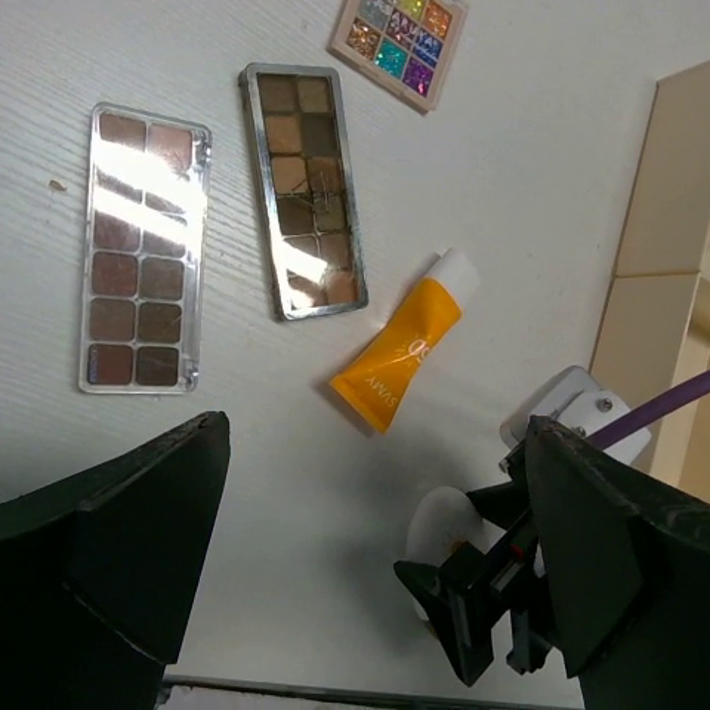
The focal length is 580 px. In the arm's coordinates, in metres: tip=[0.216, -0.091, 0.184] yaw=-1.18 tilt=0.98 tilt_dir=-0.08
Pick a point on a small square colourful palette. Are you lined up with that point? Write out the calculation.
Small square colourful palette: at (400, 30)
Where the gripper would land if lowered straight down: (200, 381)
Error right in the picture ≈ 0.112 m
Error up in the picture ≈ 0.198 m
Picture right, in the arm's axes = (cos(yaw), sin(yaw)) = (cos(-1.18), sin(-1.18)) = (0.381, -0.925)
Picture up, in the arm's axes = (-sin(yaw), cos(yaw)) = (0.925, 0.381)
Move = error right · picture right + error up · picture up = 0.112 · (0.381, -0.925) + 0.198 · (0.925, 0.381) = (0.226, -0.028) m
Target = tip + move = (0.216, -0.091) + (0.226, -0.028) = (0.442, -0.119) m
Length of the move = √(0.226² + (-0.028)²) = 0.228 m
Lined up (within 0.02 m)? 0.228 ≥ 0.02, so no
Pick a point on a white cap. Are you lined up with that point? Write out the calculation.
White cap: at (454, 274)
Where the gripper would land if lowered straight down: (200, 381)
Error right in the picture ≈ 0.143 m
Error up in the picture ≈ 0.059 m
Picture right, in the arm's axes = (cos(yaw), sin(yaw)) = (cos(-1.18), sin(-1.18)) = (0.381, -0.925)
Picture up, in the arm's axes = (-sin(yaw), cos(yaw)) = (0.925, 0.381)
Move = error right · picture right + error up · picture up = 0.143 · (0.381, -0.925) + 0.059 · (0.925, 0.381) = (0.109, -0.110) m
Target = tip + move = (0.216, -0.091) + (0.109, -0.110) = (0.325, -0.201) m
Length of the move = √(0.109² + (-0.110)²) = 0.155 m
Lined up (within 0.02 m)? 0.155 ≥ 0.02, so no
